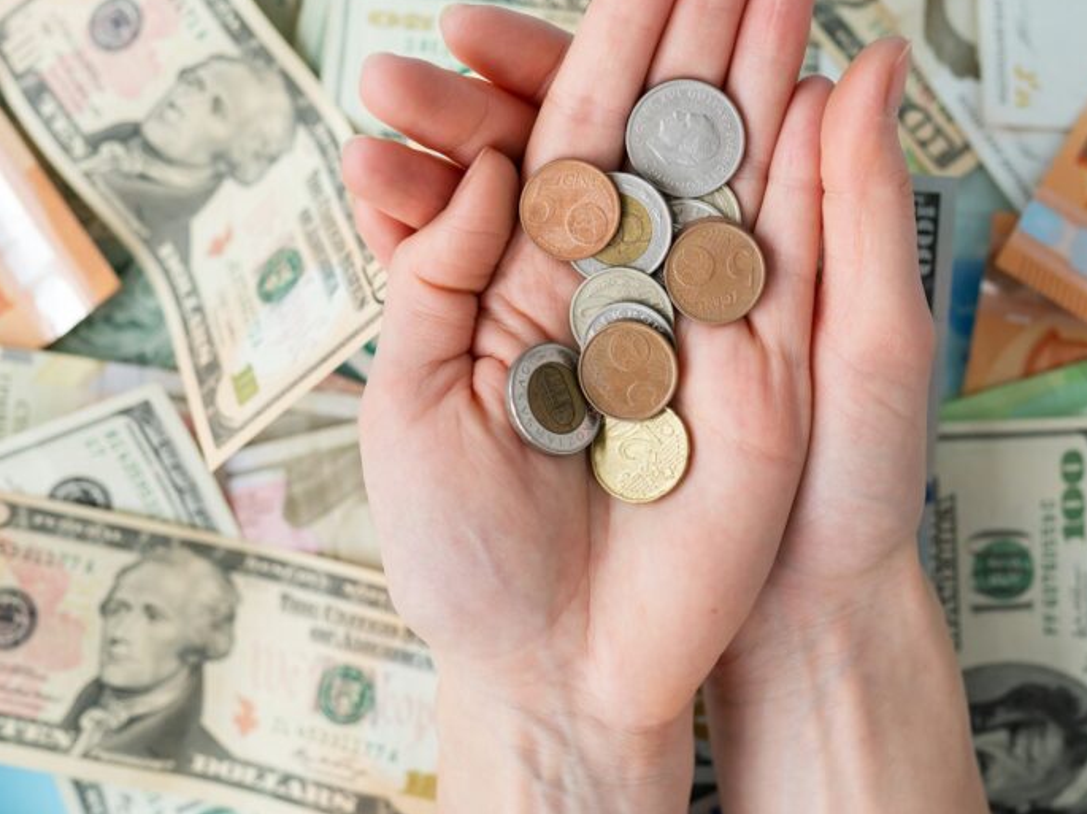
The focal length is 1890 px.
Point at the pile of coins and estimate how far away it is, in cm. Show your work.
Location: (635, 286)
Opposite edges: (594, 475), (687, 81)
Apparent size = √((687 − 594)² + (475 − 81)²) = 405 px
True size ≈ 8.2 cm
Distance from the camera = focal length × true size ÷ apparent size = 1890 × 8.2 ÷ 405 = 38.3 cm
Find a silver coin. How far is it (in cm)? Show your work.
Location: (686, 138)
Opposite edges: (633, 110), (738, 167)
Apparent size = √((738 − 633)² + (167 − 110)²) = 119 px
True size ≈ 2.4 cm
Distance from the camera = focal length × true size ÷ apparent size = 1890 × 2.4 ÷ 119 = 38.1 cm
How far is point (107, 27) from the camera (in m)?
0.491
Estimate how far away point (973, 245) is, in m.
0.477
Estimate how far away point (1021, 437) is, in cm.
47.2
